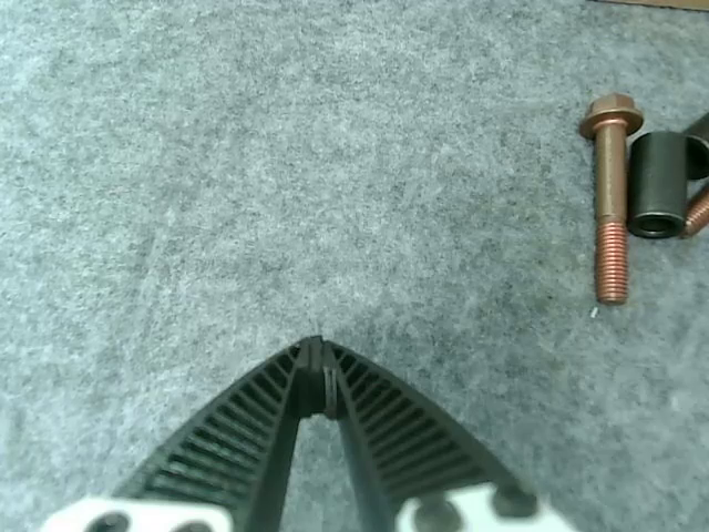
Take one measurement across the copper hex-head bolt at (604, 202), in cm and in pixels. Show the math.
Physical span: about 7.2 cm
Edges: (596, 292), (614, 94)
Apparent span = sqrt((614 - 596)^2 + (292 - 94)^2) = 199 px
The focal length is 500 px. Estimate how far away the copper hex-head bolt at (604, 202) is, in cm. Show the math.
Depth = focal length * physical span / apparent span = 500 * 7.2 / 199 = 18.1 cm
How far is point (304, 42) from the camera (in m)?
0.200
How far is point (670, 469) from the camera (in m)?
0.154
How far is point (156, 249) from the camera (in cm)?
17.0
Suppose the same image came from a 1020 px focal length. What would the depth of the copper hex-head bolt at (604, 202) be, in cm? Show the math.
Depth = focal length * physical span / apparent span = 1020 * 7.2 / 199 = 36.9 cm
